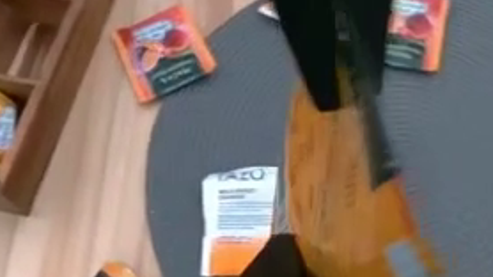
Swinging the camera to the left, is the wooden tray at (27, 50) lost from view later or earlier than the middle of the current shot? -> later
If the orange tea pouch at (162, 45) were pushed sideways toward the image's nearest edge, would it go left or right? -> left
Counting pixel columns from the left edge, does the orange tea pouch come before the middle column? -> yes
